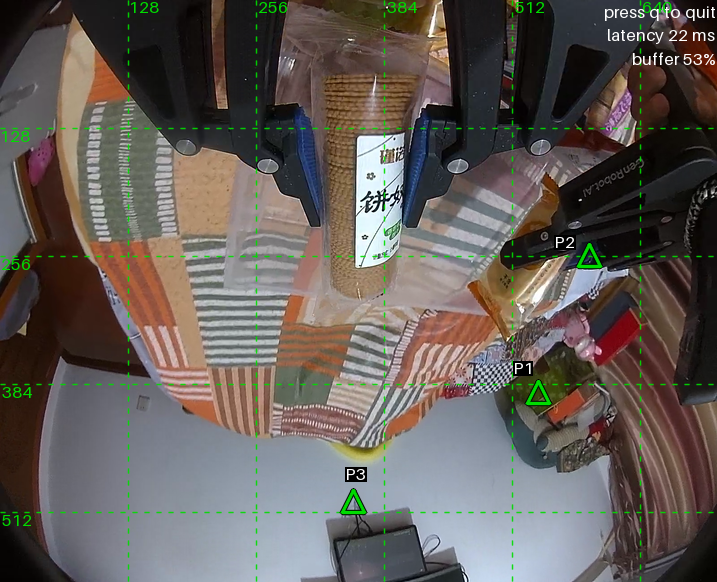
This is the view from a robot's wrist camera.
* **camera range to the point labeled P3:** 1030 millimetres
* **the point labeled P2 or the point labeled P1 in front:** the point labeled P2
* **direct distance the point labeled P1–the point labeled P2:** 1544 millimetres
